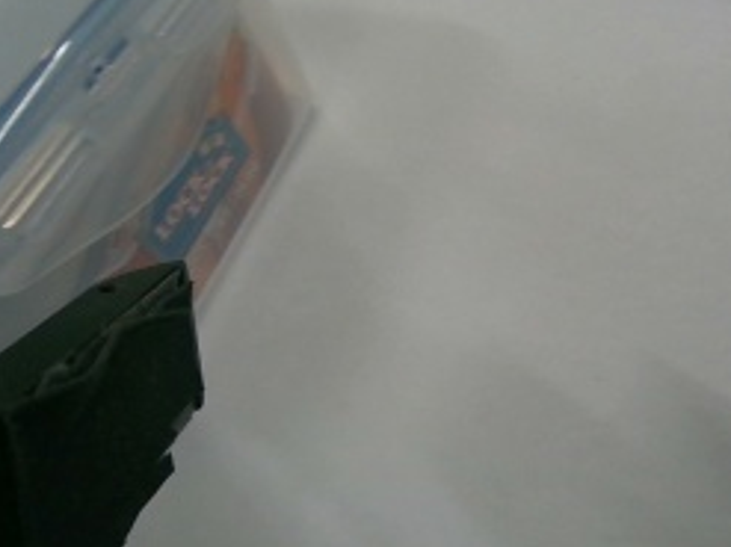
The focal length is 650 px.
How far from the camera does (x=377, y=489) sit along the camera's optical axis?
0.130 meters

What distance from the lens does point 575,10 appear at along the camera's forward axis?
0.596 feet

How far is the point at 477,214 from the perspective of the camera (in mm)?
156

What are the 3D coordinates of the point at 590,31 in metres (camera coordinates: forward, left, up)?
(0.176, -0.065, 0.070)

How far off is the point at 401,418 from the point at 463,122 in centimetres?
8.2

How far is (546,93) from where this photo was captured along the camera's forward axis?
169 millimetres

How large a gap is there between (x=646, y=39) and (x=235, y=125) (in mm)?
113

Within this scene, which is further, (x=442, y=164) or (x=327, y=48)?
(x=327, y=48)

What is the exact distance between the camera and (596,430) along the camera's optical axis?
12.2 cm

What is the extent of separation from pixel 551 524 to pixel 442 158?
9.3cm

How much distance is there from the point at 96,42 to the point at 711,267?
128mm

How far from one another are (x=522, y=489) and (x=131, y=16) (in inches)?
4.46

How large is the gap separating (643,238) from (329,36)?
12.1 centimetres

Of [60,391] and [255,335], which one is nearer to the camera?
[60,391]

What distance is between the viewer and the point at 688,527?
0.358 feet

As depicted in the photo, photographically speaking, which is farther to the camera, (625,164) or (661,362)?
(625,164)

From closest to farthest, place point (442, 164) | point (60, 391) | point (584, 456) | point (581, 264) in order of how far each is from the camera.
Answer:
1. point (60, 391)
2. point (584, 456)
3. point (581, 264)
4. point (442, 164)

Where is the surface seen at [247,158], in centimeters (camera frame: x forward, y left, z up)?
(16.9, 3.0, 3.0)

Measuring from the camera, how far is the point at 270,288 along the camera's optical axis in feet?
0.534

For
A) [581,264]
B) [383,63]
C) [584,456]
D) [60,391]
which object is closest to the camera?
[60,391]

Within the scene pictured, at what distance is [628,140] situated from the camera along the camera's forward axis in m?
0.153

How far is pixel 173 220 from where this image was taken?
15.2 centimetres

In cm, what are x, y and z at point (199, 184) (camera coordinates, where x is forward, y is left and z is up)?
(15.5, 3.8, 2.1)
